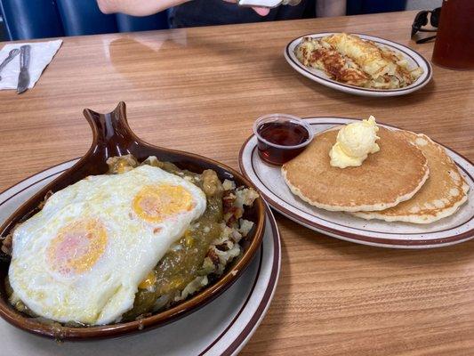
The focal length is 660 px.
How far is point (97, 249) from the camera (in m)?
0.532
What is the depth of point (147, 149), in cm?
65.6
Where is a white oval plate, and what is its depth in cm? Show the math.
Pixel: (357, 89)
Edge pixels: (287, 60), (431, 73)
Span in the image = sqrt((431 - 287)^2 + (73 - 60)^2) = 145 px
Actual span ≈ 20.0 cm
Depth = focal length * actual span / span in the image = 660 * 20.0 / 145 = 91.0 cm
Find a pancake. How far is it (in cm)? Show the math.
Pixel: (357, 181)
Edge pixels: (285, 179), (427, 170)
Span in the image = sqrt((427 - 285)^2 + (179 - 170)^2) = 142 px
Actual span ≈ 14.2 cm
Depth = focal length * actual span / span in the image = 660 * 14.2 / 142 = 66.0 cm
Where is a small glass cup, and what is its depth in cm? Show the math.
Pixel: (281, 137)
Edge pixels: (258, 141), (312, 132)
Span in the image = sqrt((312 - 258)^2 + (141 - 132)^2) = 55 px
Actual span ≈ 6.1 cm
Depth = focal length * actual span / span in the image = 660 * 6.1 / 55 = 73.2 cm
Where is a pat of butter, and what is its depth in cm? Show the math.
Pixel: (355, 143)
Edge pixels: (333, 165), (375, 123)
Span in the image = sqrt((375 - 333)^2 + (165 - 123)^2) = 59 px
Actual span ≈ 6.1 cm
Depth = focal length * actual span / span in the image = 660 * 6.1 / 59 = 68.2 cm
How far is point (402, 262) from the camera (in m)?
0.618
